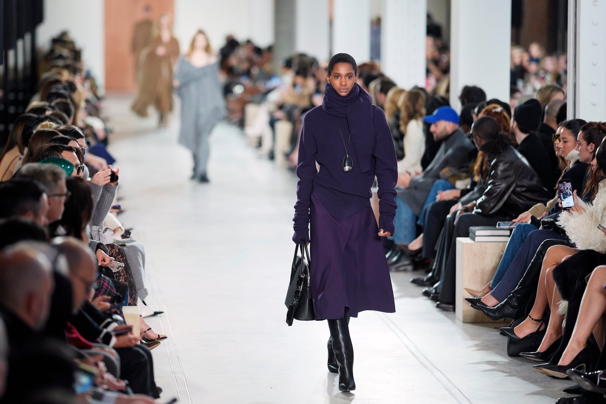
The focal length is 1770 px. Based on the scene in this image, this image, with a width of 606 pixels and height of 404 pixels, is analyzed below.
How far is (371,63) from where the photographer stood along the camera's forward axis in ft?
62.4

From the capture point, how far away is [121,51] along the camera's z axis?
47.4 metres

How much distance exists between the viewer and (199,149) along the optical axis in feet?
64.7

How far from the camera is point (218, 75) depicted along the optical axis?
19328 millimetres

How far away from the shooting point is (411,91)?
1280cm

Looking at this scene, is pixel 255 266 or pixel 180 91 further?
pixel 180 91

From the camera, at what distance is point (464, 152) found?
1136cm

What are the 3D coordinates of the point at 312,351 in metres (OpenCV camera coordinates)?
(0.04, 0.70, 8.22)

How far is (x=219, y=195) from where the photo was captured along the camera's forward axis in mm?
18312

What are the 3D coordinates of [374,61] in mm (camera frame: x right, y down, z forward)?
(792, -1554, 19625)

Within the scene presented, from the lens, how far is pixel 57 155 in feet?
24.0

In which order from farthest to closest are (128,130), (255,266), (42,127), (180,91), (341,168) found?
(128,130) > (180,91) > (255,266) > (42,127) > (341,168)

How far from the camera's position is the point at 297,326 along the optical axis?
912 centimetres

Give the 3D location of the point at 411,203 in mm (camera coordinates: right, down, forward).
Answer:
(716, 7, 11633)

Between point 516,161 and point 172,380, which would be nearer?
point 172,380

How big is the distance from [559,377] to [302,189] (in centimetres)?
131

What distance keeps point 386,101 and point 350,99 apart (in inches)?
295

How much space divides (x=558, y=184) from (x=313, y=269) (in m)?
1.45

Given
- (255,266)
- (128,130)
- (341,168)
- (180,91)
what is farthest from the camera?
(128,130)

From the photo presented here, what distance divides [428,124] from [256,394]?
5761 millimetres

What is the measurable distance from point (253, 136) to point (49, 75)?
10042mm

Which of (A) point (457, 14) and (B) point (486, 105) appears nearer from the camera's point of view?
(B) point (486, 105)

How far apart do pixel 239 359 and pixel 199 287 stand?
2844 millimetres
